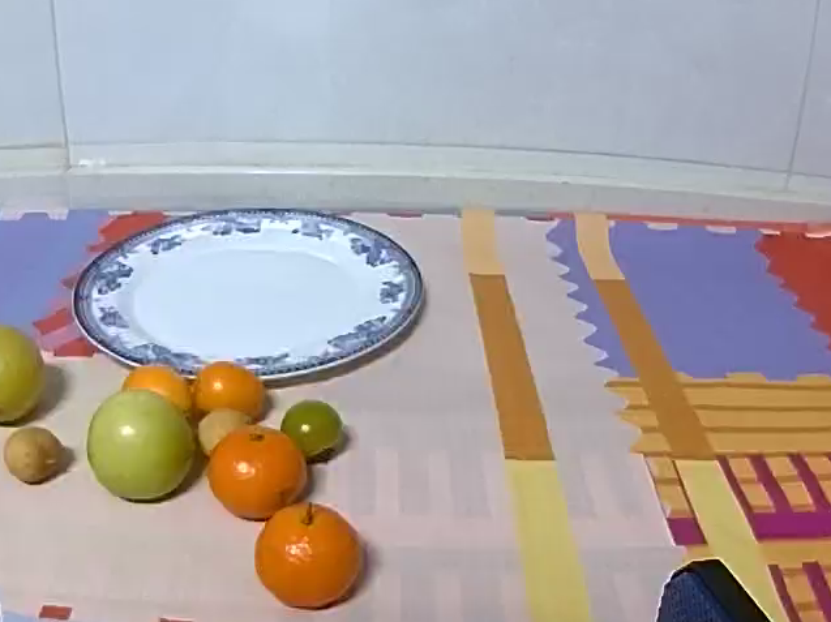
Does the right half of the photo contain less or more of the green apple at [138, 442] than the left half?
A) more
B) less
B) less
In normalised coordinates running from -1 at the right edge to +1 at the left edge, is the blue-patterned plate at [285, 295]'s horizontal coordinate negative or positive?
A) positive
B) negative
A) positive
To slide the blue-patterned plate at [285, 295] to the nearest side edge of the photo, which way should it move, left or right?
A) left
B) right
A) left
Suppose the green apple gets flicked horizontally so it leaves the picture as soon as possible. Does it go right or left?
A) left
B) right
A) left
